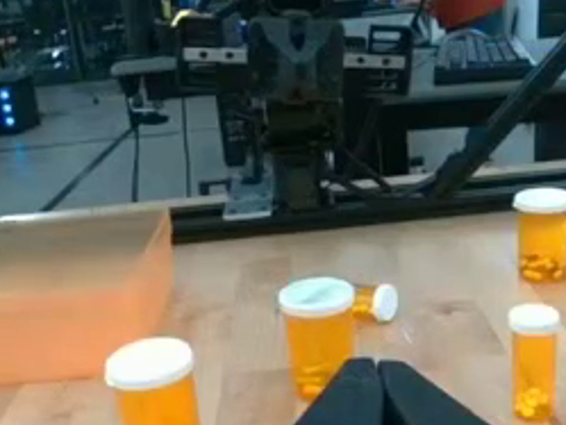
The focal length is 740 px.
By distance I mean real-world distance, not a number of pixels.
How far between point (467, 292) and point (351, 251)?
14.3 cm

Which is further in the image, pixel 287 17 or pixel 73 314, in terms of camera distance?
pixel 287 17

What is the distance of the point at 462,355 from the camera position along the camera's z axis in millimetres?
472

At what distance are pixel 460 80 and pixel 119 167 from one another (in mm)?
3692

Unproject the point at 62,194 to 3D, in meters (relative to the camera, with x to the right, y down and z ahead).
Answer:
(-1.221, -0.095, 4.162)

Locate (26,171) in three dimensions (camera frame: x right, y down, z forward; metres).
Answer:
(-1.663, -0.259, 4.880)

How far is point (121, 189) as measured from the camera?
13.039 ft

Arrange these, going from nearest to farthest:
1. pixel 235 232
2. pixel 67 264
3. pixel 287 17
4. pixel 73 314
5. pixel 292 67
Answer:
pixel 73 314 < pixel 292 67 < pixel 287 17 < pixel 67 264 < pixel 235 232

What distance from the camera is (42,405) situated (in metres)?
0.472

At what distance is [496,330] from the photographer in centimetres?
50.2

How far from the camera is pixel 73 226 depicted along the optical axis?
2.140 ft

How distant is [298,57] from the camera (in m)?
0.537

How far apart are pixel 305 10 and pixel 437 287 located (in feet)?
0.797

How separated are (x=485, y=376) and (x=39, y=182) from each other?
4429 millimetres

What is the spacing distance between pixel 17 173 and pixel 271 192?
438.2 centimetres

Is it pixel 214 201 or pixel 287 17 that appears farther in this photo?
pixel 214 201

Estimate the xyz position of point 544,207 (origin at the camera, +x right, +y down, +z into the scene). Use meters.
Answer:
(0.198, -0.003, 0.551)

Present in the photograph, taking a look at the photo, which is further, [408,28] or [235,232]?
[235,232]

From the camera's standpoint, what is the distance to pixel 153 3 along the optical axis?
3.878ft

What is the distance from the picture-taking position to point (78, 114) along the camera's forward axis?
18.943 feet

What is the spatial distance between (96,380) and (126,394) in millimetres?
145

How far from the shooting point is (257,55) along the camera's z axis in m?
0.558

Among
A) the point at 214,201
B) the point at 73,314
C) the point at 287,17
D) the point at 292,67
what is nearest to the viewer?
the point at 73,314
